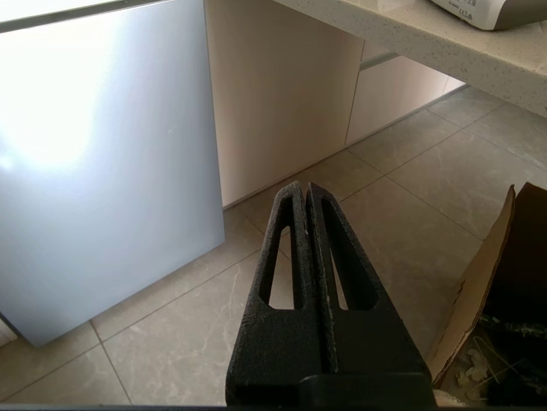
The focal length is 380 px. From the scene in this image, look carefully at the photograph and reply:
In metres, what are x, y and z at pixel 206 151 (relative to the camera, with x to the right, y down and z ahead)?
(-0.169, -0.140, 0.974)

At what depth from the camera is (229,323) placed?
3.564 ft

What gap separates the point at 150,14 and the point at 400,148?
122.7 centimetres

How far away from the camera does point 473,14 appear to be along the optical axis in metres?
0.47

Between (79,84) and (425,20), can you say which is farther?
(79,84)

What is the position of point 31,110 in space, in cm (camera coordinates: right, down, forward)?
(-42.2, -16.6, 66.3)

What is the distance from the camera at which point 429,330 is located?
108.2cm

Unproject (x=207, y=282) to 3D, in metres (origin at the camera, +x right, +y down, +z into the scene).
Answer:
(-0.202, 0.235, 1.178)

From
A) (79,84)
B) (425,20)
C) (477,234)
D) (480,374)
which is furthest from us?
(477,234)

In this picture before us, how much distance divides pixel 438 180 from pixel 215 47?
3.397 feet

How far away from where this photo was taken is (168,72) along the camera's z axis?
0.79m

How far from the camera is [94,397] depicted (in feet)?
3.07

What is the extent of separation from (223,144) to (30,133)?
523 millimetres

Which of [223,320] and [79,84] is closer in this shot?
[79,84]

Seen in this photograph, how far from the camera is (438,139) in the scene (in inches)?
66.55

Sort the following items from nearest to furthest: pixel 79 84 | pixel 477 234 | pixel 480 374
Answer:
pixel 79 84 < pixel 480 374 < pixel 477 234

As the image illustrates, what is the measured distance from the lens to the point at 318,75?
120.3cm

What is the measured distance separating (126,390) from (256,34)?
956mm

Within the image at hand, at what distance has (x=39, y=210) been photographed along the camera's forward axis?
779 millimetres

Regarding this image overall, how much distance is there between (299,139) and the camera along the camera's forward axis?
4.365 ft

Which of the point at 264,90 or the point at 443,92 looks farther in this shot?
the point at 443,92

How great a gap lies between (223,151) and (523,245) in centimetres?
87.3

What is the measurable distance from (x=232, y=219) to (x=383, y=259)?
0.53m
